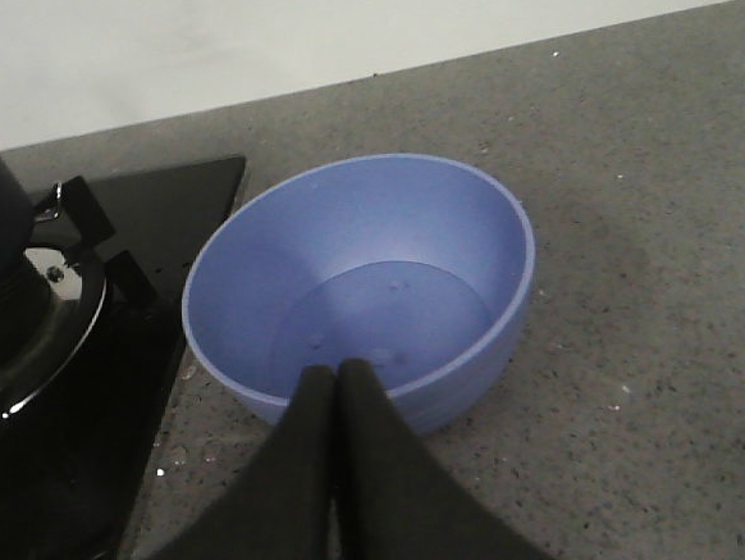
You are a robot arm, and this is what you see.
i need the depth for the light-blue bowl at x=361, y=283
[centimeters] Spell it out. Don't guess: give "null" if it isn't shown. thirty-three centimetres
